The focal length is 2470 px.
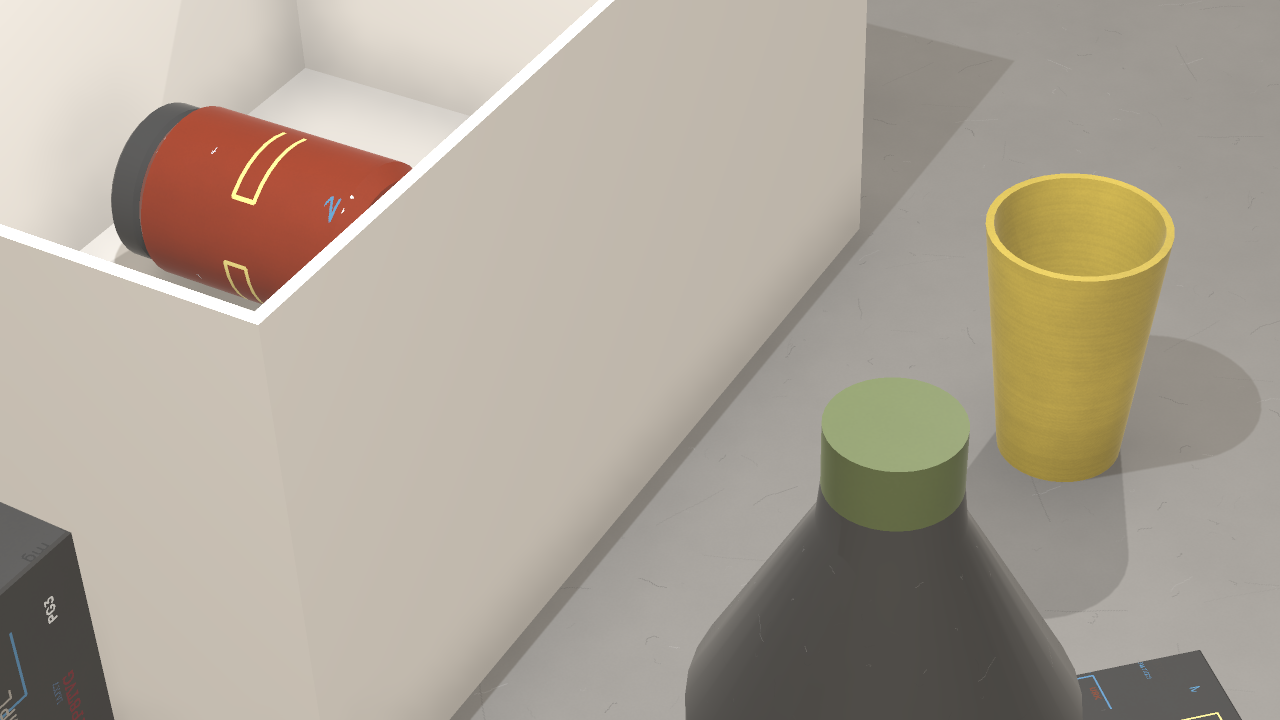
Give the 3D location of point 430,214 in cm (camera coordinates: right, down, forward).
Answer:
(-6.4, -4.4, 75.0)

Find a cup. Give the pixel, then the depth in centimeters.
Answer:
[1068, 321], 89.6 centimeters

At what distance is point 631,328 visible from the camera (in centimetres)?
90.5

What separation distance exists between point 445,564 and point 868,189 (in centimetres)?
36.2

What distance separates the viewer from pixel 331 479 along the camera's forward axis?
744 mm

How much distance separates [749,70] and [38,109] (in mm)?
311

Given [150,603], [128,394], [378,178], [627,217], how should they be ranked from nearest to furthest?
[128,394], [150,603], [627,217], [378,178]

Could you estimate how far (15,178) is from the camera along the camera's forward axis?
3.396 ft

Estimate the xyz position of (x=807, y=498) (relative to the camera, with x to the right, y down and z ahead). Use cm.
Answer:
(6.4, 5.3, 95.1)

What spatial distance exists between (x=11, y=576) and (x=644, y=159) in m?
0.328

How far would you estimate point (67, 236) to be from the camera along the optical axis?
1077 mm

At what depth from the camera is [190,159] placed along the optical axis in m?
1.017

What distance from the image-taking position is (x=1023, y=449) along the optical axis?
950 millimetres

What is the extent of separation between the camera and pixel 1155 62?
1.191 metres

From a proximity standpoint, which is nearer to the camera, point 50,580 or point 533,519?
point 50,580

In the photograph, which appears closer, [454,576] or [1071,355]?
[454,576]

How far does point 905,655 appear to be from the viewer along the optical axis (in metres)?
0.508

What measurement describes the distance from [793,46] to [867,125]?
19.7cm
